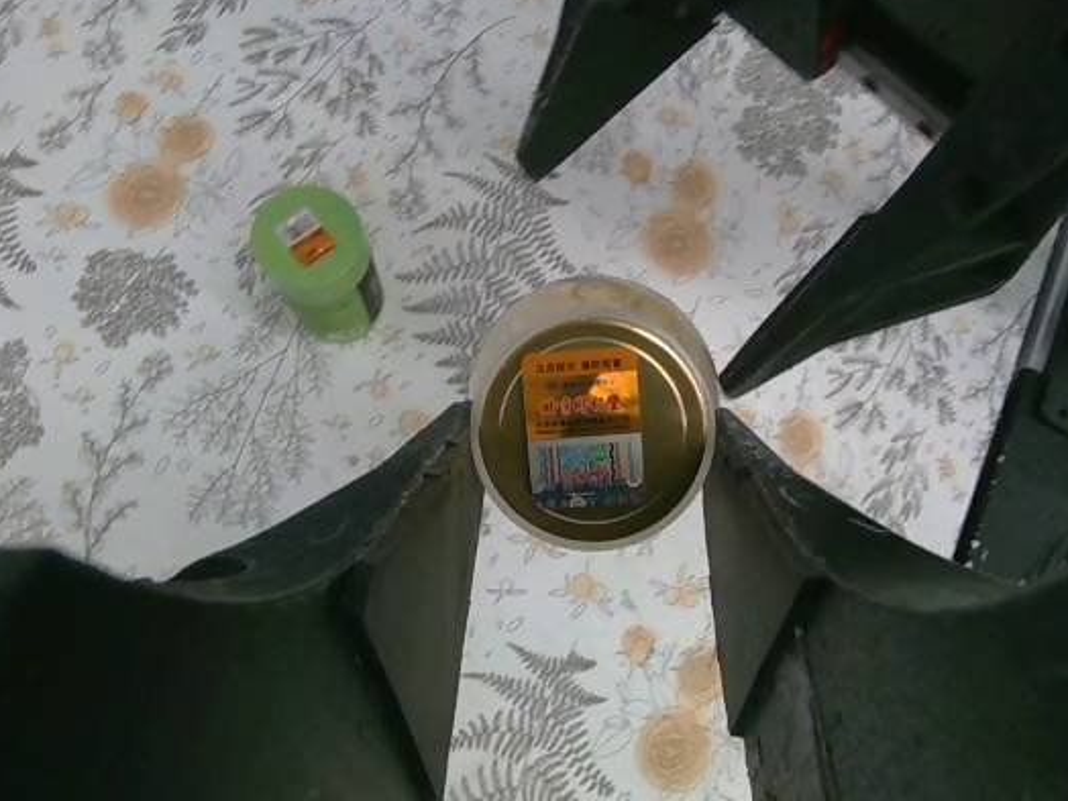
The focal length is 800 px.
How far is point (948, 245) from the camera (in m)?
0.167
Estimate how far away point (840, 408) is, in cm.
49.2
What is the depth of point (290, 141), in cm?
47.7
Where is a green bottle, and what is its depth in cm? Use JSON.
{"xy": [308, 235], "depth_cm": 35.6}
